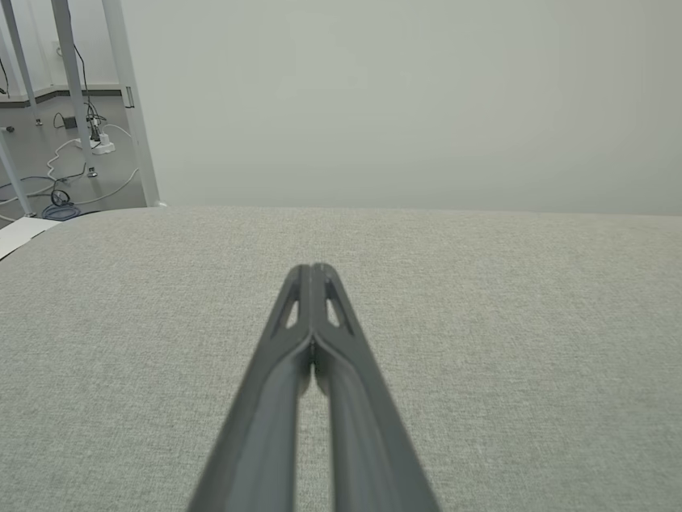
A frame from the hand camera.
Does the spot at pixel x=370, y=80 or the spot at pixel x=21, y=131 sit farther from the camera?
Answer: the spot at pixel x=21, y=131
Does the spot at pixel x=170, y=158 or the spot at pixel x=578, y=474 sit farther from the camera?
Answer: the spot at pixel x=170, y=158
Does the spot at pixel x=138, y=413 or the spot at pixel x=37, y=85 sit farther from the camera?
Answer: the spot at pixel x=37, y=85
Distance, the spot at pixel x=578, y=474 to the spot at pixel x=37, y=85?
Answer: 325.1 centimetres
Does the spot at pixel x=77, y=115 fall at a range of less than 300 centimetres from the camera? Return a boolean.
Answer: true
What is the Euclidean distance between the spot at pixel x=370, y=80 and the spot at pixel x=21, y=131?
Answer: 240.2 centimetres
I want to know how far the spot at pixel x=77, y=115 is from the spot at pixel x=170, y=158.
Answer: 107.7 centimetres
